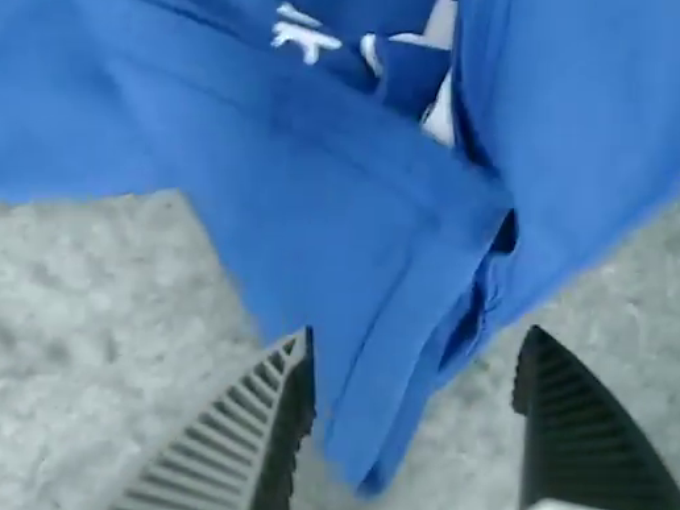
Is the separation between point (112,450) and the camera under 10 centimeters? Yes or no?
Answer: no
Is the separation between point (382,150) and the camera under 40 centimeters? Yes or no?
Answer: yes
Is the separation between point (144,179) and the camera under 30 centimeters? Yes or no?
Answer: yes
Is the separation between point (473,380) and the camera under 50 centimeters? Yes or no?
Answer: yes
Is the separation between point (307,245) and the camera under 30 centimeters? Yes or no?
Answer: yes
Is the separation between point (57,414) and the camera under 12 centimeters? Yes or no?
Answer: no
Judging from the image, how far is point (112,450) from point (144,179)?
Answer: 10.0 centimeters
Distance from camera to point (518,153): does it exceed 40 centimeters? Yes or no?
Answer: no
